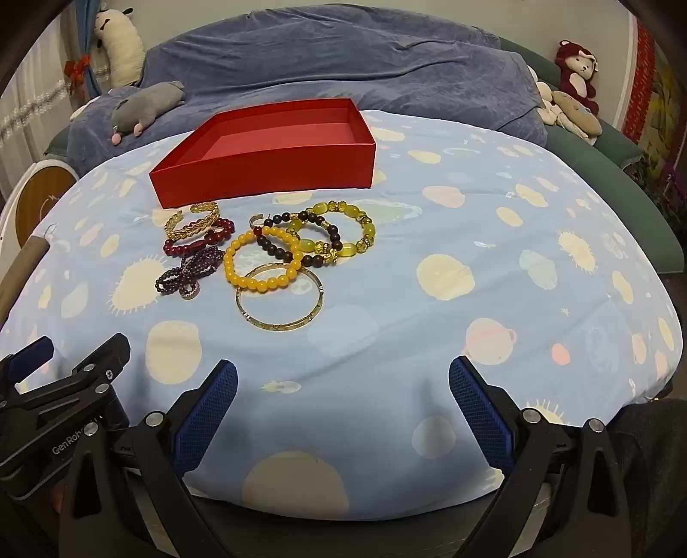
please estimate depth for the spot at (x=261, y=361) 5.8 in.
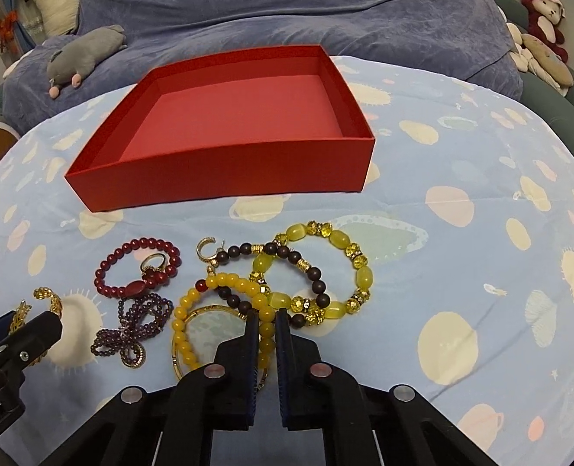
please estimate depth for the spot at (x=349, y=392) 2.4 in.
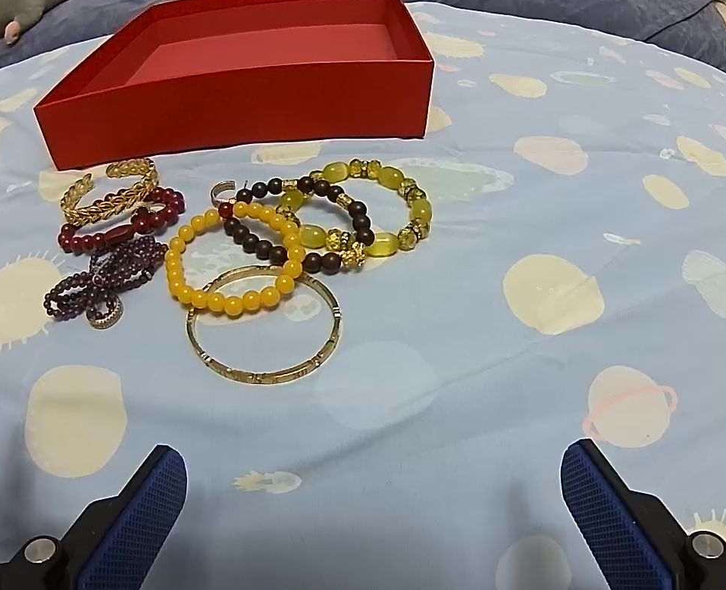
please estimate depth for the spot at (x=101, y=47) 11.5 in.
